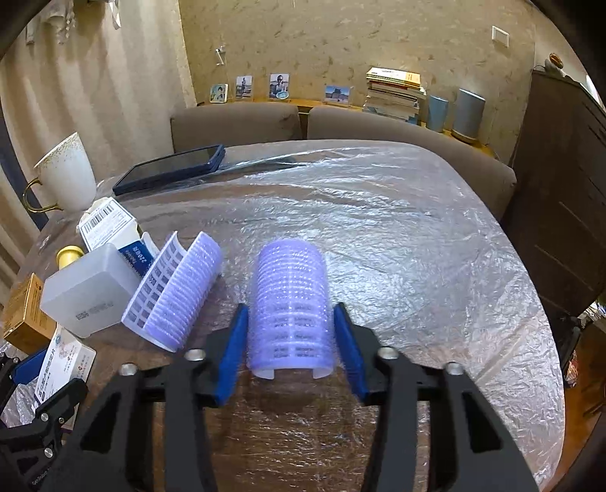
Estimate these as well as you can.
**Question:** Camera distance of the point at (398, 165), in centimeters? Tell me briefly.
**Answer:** That's 24.8cm.

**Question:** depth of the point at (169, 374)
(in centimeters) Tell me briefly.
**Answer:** It's 6.4cm away.

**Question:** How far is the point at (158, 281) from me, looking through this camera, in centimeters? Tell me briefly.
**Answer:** The point at (158, 281) sits about 12.5cm away.

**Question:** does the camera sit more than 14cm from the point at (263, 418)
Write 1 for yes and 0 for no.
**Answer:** 0

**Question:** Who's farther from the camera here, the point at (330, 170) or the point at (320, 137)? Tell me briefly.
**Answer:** The more distant is the point at (320, 137).

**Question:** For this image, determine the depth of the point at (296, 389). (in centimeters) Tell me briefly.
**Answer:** 11.1cm, roughly.

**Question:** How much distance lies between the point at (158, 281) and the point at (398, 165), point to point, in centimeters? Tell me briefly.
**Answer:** approx 27.4cm

